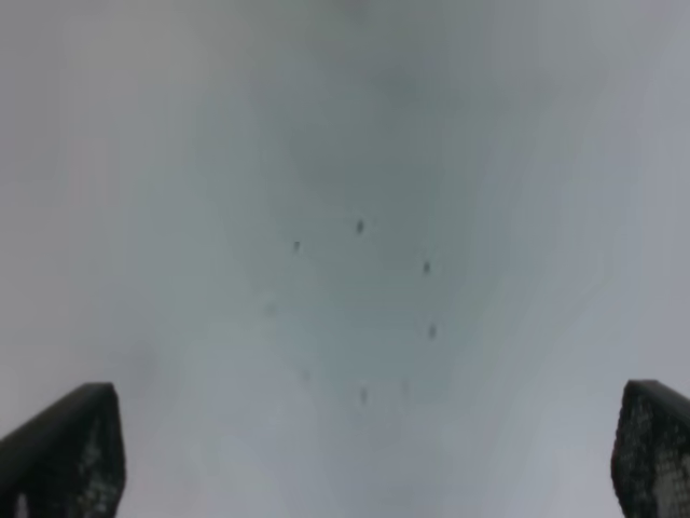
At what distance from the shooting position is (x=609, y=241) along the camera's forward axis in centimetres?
28.4

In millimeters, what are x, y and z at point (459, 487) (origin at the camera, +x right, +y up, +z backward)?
(55, -105, -308)

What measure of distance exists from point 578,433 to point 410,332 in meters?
0.088

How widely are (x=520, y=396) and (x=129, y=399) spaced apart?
0.185m

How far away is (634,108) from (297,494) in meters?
0.232

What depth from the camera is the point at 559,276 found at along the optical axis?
0.946ft

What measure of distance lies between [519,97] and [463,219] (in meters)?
0.056

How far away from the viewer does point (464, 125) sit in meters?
0.283

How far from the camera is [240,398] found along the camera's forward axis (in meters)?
0.312

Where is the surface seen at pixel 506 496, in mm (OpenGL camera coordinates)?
(76, -109, -306)

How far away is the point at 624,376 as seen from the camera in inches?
11.50

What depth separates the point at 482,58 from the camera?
0.278 m

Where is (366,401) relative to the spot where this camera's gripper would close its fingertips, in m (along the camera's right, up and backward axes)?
(0.006, -0.035, -0.186)

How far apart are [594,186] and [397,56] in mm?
101

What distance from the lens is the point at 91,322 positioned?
1.029ft

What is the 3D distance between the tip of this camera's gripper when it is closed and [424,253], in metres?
0.179

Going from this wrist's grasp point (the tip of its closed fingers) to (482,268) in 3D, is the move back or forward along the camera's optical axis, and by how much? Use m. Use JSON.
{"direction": "forward", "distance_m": 0.171}

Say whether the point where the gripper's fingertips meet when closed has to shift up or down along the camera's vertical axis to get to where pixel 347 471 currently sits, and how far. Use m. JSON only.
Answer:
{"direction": "down", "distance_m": 0.069}

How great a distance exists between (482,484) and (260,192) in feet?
0.559

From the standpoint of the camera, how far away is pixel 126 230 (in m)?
0.305

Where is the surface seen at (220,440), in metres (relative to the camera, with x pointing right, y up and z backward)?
(-0.059, -0.086, -0.316)

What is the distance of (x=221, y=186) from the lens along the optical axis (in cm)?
29.7
